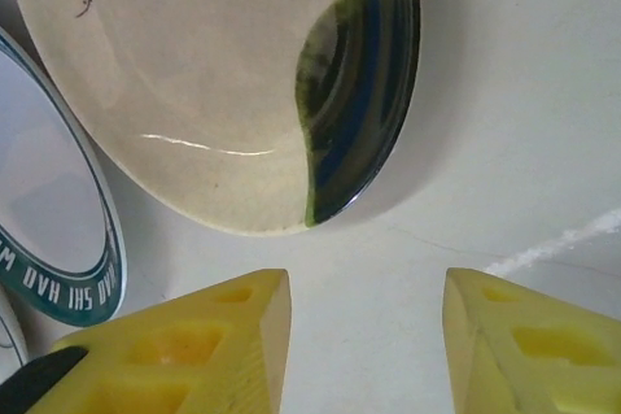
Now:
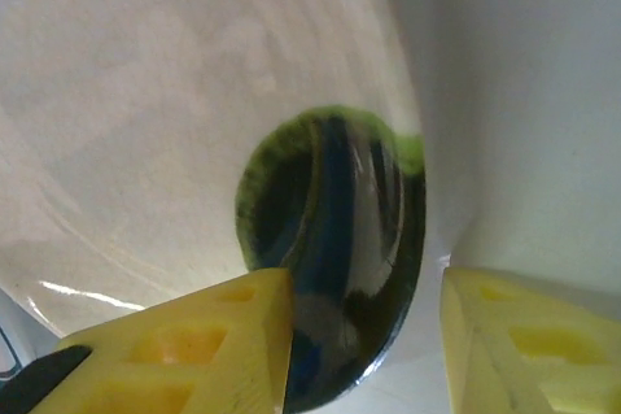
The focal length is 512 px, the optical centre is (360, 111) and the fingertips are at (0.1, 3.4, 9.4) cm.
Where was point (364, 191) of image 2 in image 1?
[384, 47]
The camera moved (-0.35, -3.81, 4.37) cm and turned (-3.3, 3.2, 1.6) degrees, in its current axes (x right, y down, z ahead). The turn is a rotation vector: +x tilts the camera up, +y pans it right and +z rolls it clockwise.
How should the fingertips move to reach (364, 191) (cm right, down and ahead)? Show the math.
Same point in image 1: (384, 47)
Lens distortion: small
Corrected for the turn = (384, 47) rotated by (3.3, -3.2, -1.6) degrees = (353, 17)
Shift in y = 17 - 191 = -174 px
Pixels from centre = 17 - 111 = -94 px
Depth = (focal length * move down - pixels from centre * move ahead) / shift = (512 * (-3.81) - (-94) * 4.37) / (-174) = (-1950.72 - (-410.78)) / (-174) = -1539.94 / (-174) = 8.9 cm
Right of the camera = (x - centre x) * depth / focal length = (364 - 360) * 8.9 / 512 = 0.1 cm
Down from the camera = (y - centre y) * depth / focal length = (191 - 111) * 8.9 / 512 = 1.4 cm
Offset = (right, down, depth) - fingertips = (0.1, 1.4, 8.9) - (0.1, 3.4, 9.4) = (0.0, -2.0, -0.5) cm
Is that point where the fingertips would close? no
